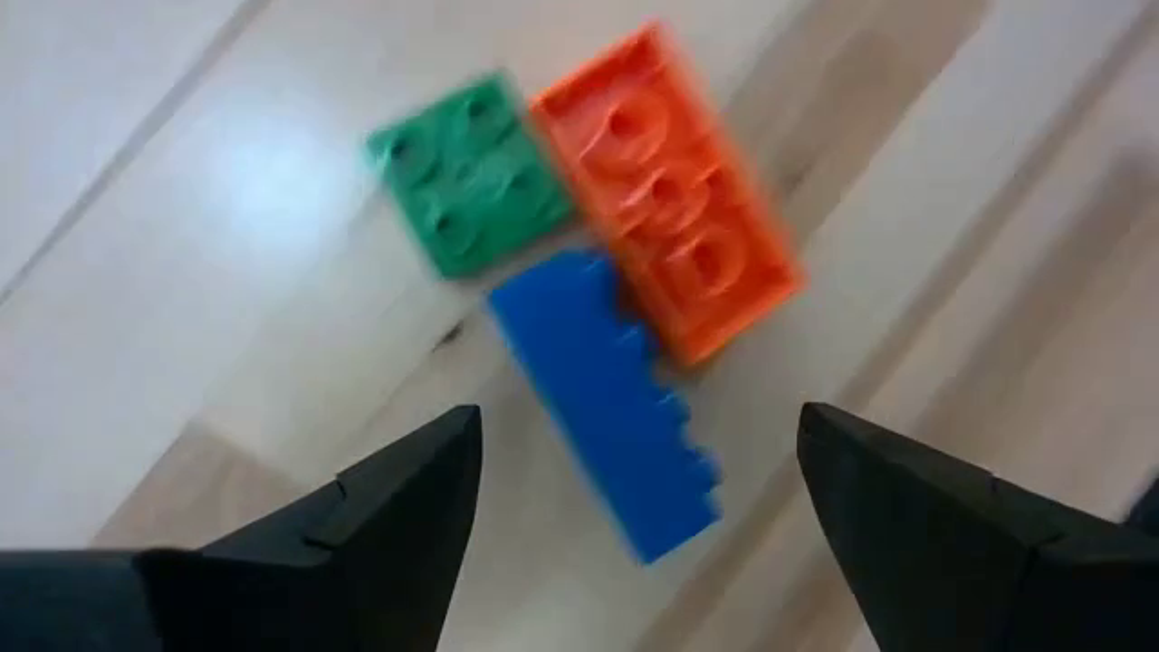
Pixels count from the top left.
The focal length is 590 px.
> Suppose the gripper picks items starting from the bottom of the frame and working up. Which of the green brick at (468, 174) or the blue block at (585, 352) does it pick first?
the blue block
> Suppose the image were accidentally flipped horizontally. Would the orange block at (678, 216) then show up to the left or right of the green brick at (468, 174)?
left
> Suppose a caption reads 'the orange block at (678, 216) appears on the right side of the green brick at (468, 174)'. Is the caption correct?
yes
